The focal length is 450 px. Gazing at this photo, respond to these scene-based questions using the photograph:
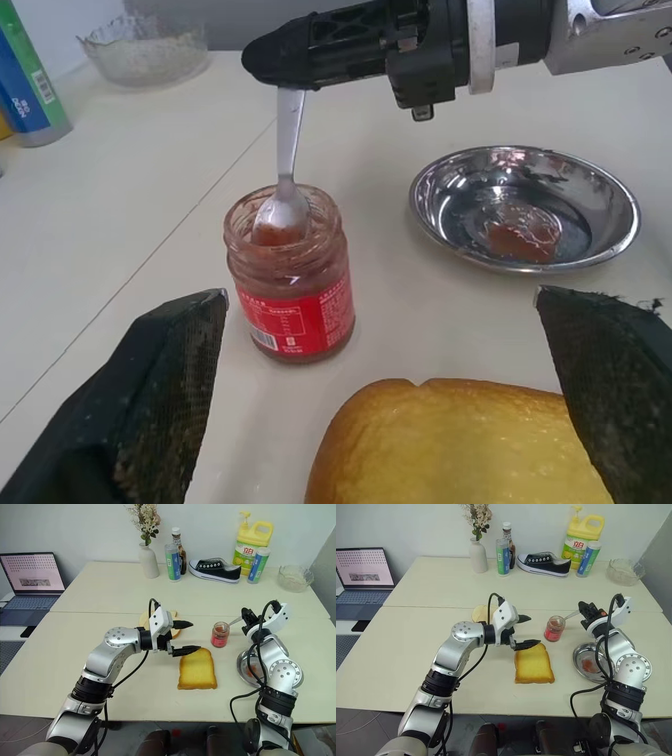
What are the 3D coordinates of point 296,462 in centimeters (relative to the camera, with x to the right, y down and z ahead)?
(-1.8, 9.5, 20.1)

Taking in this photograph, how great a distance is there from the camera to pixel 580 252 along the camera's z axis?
274 mm

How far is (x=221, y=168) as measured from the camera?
42.0 centimetres

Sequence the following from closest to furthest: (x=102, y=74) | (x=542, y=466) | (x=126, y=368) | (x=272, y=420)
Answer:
(x=126, y=368)
(x=542, y=466)
(x=272, y=420)
(x=102, y=74)

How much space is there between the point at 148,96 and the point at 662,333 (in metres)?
0.65

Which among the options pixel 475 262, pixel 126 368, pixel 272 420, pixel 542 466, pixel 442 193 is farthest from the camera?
pixel 442 193

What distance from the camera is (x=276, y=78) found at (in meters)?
0.22

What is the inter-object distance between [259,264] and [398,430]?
92 millimetres

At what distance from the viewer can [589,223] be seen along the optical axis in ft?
0.95

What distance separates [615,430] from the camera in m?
0.07

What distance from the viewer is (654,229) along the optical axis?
0.29 meters

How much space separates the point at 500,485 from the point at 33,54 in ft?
1.87

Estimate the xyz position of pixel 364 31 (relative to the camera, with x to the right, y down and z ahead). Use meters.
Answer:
(0.013, -0.097, 0.200)

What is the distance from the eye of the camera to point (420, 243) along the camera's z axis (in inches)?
11.98

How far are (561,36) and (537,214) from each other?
0.15 m

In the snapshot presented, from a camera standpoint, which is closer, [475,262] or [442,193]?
[475,262]

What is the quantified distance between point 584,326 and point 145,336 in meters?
0.07

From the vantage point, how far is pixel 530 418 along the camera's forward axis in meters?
0.18

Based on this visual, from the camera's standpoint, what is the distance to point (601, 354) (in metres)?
0.07

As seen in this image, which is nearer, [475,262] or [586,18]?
[586,18]

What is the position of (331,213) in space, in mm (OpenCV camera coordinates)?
(-2, -18, 214)

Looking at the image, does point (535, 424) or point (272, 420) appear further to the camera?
point (272, 420)

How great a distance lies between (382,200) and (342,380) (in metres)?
0.16
